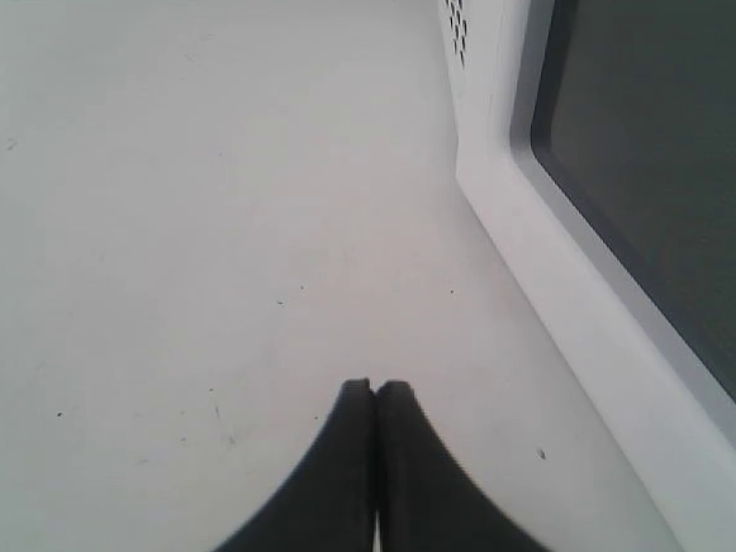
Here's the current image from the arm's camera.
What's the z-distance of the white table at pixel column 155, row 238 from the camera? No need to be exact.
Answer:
I'd say 37 cm.
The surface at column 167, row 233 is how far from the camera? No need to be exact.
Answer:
Roughly 37 cm from the viewpoint.
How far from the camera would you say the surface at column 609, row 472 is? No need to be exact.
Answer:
It's 26 cm away.
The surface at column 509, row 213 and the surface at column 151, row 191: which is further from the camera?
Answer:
The surface at column 151, row 191 sits farther back.
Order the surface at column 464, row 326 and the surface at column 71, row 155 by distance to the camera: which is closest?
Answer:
That would be the surface at column 464, row 326.
